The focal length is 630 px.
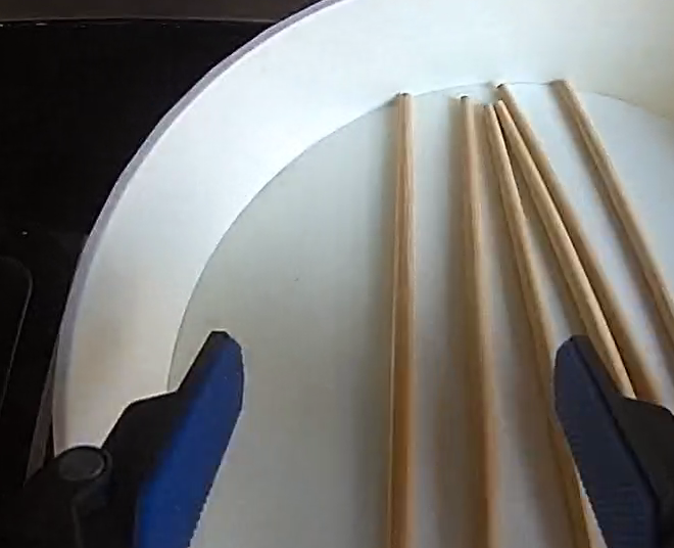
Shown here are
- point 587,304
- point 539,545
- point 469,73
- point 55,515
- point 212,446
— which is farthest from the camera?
point 469,73

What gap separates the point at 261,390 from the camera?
20.0 cm

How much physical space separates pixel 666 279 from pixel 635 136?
6.4cm

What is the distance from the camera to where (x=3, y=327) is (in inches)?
9.11

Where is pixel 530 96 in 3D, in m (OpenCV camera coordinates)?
(0.079, -0.072, 0.240)

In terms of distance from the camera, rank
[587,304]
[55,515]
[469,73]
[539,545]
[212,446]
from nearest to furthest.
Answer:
[55,515] → [212,446] → [539,545] → [587,304] → [469,73]

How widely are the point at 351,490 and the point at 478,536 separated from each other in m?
0.041

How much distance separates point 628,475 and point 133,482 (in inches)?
2.70

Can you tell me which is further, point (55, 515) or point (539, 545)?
point (539, 545)

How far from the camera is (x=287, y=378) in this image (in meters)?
0.202

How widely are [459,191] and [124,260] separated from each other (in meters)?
0.121

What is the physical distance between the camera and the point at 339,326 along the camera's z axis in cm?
20.7

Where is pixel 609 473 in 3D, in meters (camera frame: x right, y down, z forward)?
(0.040, 0.032, 0.086)

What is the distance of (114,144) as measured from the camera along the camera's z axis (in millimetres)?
271

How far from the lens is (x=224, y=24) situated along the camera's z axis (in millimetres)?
297

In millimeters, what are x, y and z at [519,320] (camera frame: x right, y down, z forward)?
(61, 16, 204)

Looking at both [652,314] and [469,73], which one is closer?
[652,314]

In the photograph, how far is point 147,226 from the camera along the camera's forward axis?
0.179m

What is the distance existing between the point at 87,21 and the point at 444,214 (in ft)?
0.748

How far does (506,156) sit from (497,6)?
57mm

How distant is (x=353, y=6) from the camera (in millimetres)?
195

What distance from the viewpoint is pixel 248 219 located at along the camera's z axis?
224 millimetres
